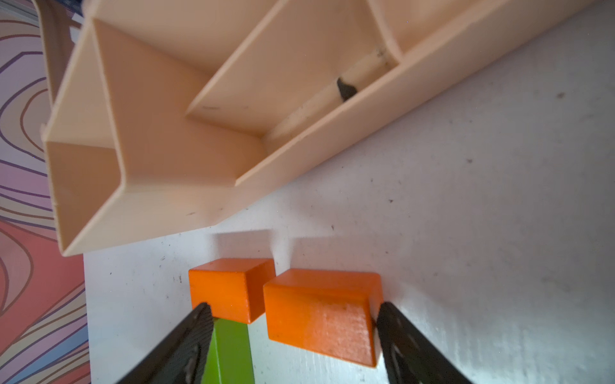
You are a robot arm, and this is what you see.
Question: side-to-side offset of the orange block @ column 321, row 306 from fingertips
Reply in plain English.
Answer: From here, 1.0 centimetres to the right.

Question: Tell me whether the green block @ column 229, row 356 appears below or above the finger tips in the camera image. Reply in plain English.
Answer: In the camera image, the green block @ column 229, row 356 is below the finger tips.

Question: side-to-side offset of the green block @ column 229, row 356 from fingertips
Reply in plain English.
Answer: From here, 5.0 centimetres to the left.

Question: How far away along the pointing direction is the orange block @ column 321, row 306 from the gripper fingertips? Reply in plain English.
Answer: Still 0.8 centimetres.

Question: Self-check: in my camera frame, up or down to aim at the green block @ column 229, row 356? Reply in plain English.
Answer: It's down.

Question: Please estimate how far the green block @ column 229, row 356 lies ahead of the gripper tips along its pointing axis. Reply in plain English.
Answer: 2.6 centimetres along the approach axis.

